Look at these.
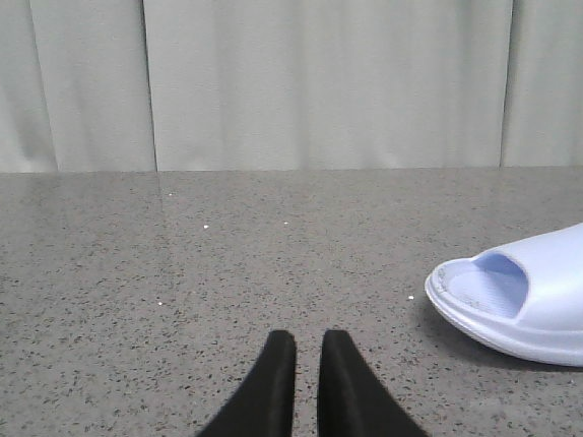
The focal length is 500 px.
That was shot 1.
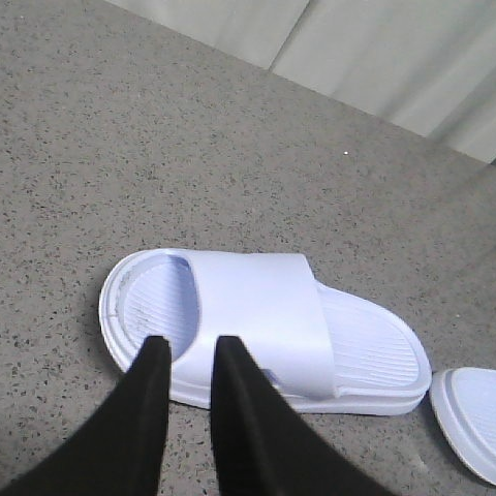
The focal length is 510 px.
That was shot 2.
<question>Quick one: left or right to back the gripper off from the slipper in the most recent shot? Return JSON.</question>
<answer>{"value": "left"}</answer>
